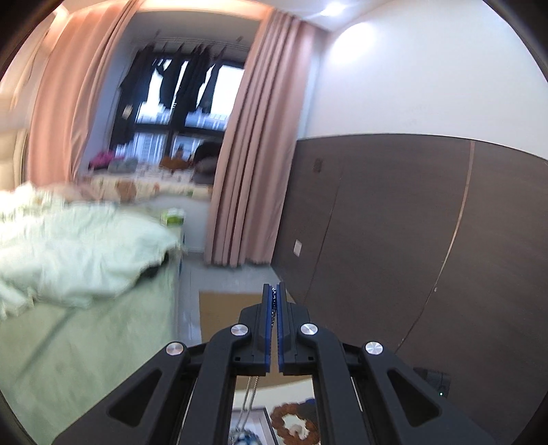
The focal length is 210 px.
<question>Hey, which is nearer the camera, point 356,263 or point 310,56?</question>
<answer>point 356,263</answer>
<question>Depth to point 328,225, please. Round it.</question>
<answer>around 1.2 m</answer>
<question>whats closer to the camera point 283,163 or point 403,78</question>
<answer>point 403,78</answer>
<question>Tell me how far into the scene point 396,186 sits, measured from the camera. Round it.</question>
<answer>around 0.8 m</answer>
<question>Depth estimate for point 232,196, please. Round it.</question>
<answer>around 1.6 m</answer>
<question>how far away is point 396,186 from point 283,163
Round it.</question>
<answer>around 1.1 m</answer>
